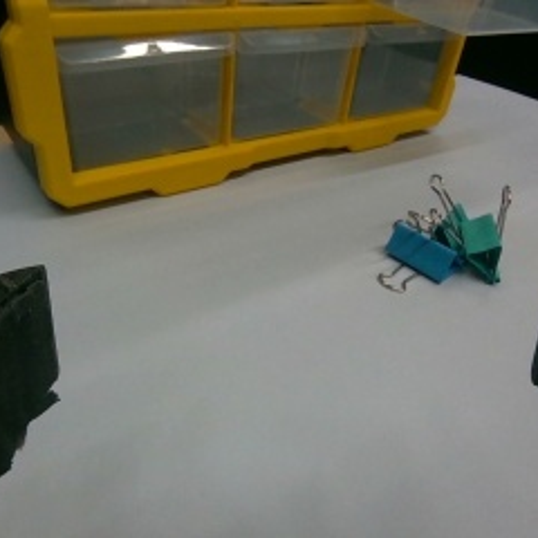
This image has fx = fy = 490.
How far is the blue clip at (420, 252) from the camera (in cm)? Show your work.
Actual span ≈ 4.4 cm
Endpoints: (390, 236), (453, 271)
Span in pixels = √((453 − 390)² + (271 − 236)²) = 72 px
Depth = focal length × actual span ÷ span in pixels = 490 × 4.4 ÷ 72 = 29.9 cm
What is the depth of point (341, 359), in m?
0.24
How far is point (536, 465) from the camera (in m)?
0.21
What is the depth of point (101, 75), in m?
0.29
